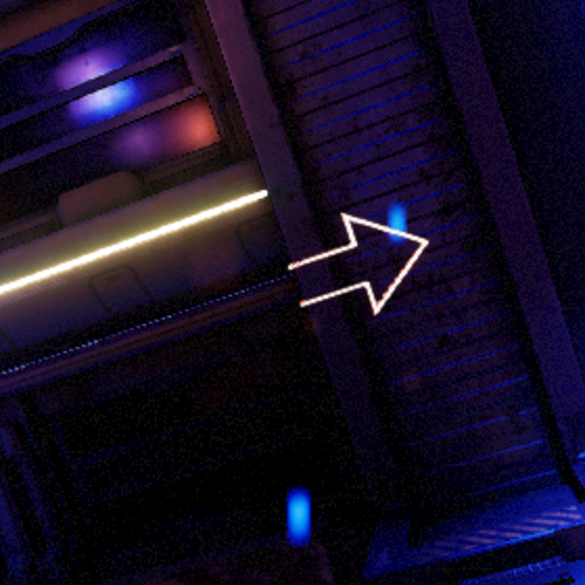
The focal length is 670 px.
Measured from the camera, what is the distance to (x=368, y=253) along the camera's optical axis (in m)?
7.22

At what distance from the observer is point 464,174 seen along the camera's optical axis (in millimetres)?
6963

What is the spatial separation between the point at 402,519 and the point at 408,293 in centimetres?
239

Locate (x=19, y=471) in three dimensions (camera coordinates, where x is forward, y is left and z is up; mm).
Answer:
(9397, 3690, -2486)

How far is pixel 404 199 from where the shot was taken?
23.3 feet

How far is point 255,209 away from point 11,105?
13.8 feet

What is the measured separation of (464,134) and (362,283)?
1.82 m

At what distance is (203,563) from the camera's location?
6230mm

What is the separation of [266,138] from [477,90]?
220 cm

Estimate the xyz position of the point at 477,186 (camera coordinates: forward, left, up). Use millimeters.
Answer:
(6939, -1957, 1083)

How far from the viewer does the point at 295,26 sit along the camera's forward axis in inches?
288

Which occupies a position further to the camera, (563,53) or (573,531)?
(563,53)

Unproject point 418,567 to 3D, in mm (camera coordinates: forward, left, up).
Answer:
(5533, -1108, -2388)

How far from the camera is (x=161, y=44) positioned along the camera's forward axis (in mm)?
9143

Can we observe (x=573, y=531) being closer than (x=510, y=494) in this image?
Yes

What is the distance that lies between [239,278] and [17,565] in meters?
5.11

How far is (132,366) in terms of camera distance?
927cm

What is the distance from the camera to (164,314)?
27.7 ft

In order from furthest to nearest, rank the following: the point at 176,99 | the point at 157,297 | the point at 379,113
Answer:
the point at 176,99 → the point at 157,297 → the point at 379,113

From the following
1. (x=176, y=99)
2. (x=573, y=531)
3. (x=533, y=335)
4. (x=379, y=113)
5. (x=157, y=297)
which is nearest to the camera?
(x=573, y=531)

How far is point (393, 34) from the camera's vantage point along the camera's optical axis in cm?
709

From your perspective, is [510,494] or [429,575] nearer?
[429,575]

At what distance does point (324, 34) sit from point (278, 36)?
49 centimetres
